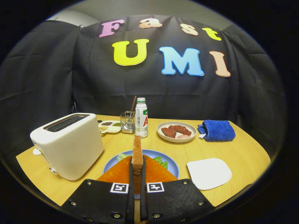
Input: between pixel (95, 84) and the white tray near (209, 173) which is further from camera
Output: Farther: pixel (95, 84)
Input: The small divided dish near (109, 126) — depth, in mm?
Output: Its depth is about 541 millimeters.
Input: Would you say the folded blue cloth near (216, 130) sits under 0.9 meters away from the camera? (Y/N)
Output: Y
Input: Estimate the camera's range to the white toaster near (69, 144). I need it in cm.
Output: 17.2 centimeters from the camera.
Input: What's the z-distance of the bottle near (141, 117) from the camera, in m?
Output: About 0.452 meters from the camera.
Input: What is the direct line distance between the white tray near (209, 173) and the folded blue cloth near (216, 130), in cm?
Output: Just about 25.9 centimeters.
